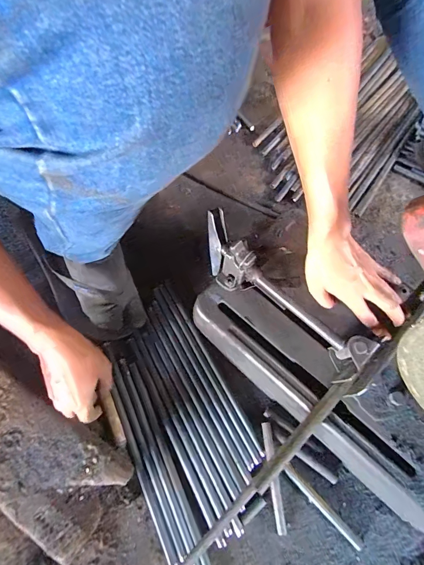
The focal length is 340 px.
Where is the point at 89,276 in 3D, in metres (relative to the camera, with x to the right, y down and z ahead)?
(-0.186, -0.009, 0.523)

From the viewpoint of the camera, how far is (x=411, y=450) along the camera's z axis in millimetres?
446

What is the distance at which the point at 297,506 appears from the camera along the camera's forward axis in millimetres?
475

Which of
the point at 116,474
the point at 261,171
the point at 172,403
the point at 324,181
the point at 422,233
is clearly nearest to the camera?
the point at 422,233

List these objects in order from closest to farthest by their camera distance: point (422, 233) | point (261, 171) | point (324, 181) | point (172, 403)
point (422, 233)
point (324, 181)
point (172, 403)
point (261, 171)

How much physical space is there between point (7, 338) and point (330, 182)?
55.0cm

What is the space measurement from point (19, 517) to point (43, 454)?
0.230ft

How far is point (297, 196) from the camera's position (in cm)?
67.0

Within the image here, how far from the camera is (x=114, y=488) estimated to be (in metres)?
0.47

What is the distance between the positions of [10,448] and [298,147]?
514 millimetres

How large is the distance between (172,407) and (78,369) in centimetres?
15.5

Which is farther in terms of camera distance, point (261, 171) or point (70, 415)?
point (261, 171)

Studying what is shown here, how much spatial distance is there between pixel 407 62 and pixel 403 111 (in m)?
0.26

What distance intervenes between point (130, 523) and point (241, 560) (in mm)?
153

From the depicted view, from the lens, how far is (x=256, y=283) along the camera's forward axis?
50.3cm

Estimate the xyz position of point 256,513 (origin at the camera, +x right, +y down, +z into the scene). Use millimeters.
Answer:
(59, 310, 460)

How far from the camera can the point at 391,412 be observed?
45.9 cm

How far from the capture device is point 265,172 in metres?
0.70

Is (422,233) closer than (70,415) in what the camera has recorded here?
Yes

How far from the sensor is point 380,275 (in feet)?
1.54

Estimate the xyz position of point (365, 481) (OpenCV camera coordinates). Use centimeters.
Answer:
(21.3, 27.7, 47.8)

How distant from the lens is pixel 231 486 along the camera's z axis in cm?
47.7
